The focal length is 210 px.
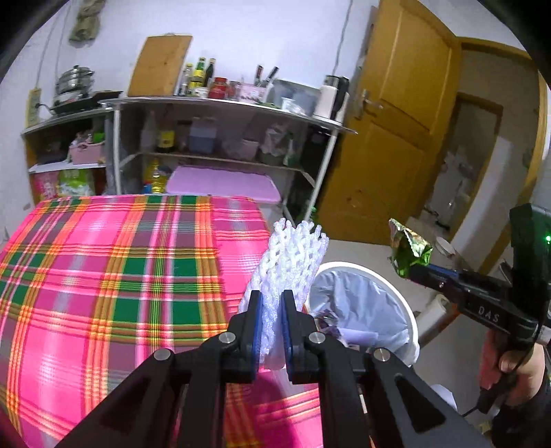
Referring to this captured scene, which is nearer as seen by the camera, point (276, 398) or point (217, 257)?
point (276, 398)

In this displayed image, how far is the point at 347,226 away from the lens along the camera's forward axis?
1.36 m

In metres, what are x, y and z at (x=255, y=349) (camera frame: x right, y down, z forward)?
(-0.007, 0.044, 0.079)

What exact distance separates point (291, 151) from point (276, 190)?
31.2 cm

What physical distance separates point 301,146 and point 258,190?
1.675 ft

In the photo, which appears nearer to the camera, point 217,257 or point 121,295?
point 121,295

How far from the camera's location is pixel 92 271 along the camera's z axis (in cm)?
21.6

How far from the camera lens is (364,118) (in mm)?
930

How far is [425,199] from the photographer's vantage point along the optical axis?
2282mm

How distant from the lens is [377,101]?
874 millimetres

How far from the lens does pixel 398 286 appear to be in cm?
119.4

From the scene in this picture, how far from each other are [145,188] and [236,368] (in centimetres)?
135.2

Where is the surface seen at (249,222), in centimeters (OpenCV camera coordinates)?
(-4.5, -3.6, 40.5)

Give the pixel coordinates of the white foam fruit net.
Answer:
(289, 258)

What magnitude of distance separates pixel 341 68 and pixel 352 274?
137.2cm

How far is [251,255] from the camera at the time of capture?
0.33 m

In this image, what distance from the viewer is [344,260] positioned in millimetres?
1266

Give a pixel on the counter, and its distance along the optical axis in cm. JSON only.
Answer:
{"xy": [103, 276], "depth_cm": 21.8}

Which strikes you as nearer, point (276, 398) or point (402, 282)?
point (276, 398)
